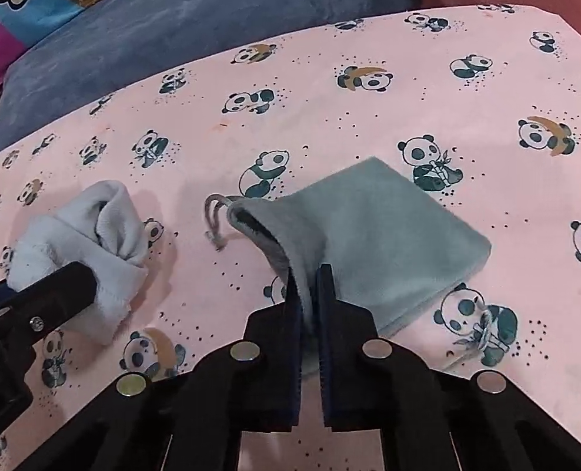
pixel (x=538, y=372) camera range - 0.11 m
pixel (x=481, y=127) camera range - 0.17 m
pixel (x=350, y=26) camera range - 0.25 m
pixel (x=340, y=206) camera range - 0.15 m
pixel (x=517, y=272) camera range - 0.13 m
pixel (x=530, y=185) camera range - 0.14 m
